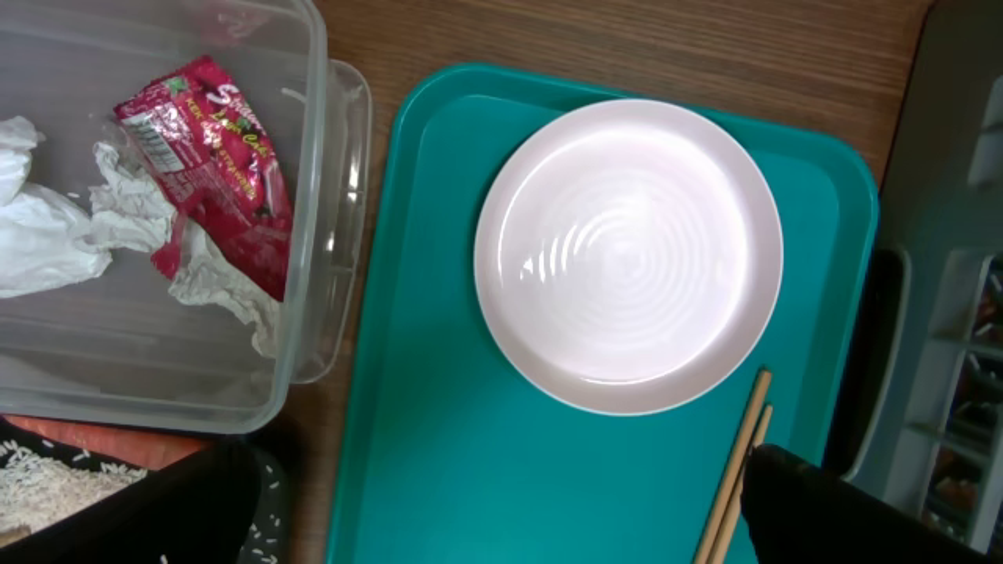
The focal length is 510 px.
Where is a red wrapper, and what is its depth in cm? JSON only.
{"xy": [190, 122], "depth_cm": 27.0}
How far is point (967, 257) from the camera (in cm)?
27.5
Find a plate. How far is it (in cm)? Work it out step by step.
Pixel: (629, 245)
Edges: (628, 101), (628, 414)
Size in the image = 414 − 101 = 313 px
Physical size ≈ 18.7 cm
Depth = focal length × physical size ÷ size in the image = 510 × 18.7 ÷ 313 = 30.5 cm
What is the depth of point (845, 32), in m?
0.32
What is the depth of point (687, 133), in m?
0.30
